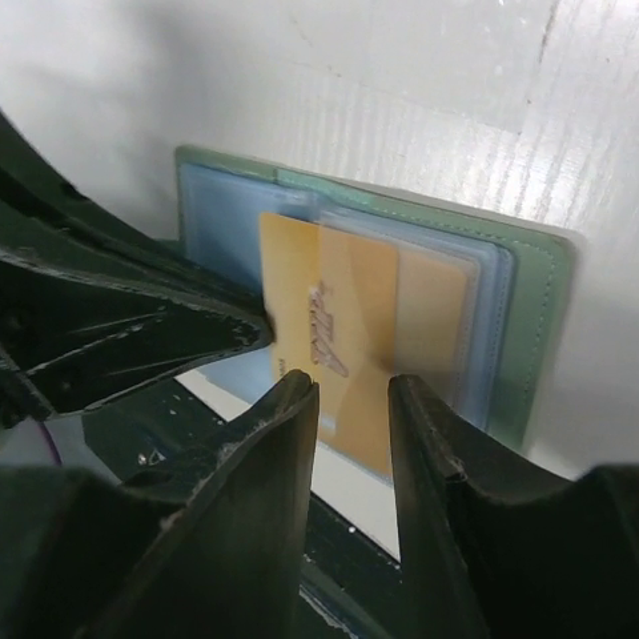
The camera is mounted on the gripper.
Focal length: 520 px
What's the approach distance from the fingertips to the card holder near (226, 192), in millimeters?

Estimated 79 mm.

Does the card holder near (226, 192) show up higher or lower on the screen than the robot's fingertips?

In the image, the card holder near (226, 192) appears higher than the robot's fingertips.

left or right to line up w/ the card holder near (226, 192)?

Going by the photo, left.

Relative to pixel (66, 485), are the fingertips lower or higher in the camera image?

The fingertips are higher in the camera image.

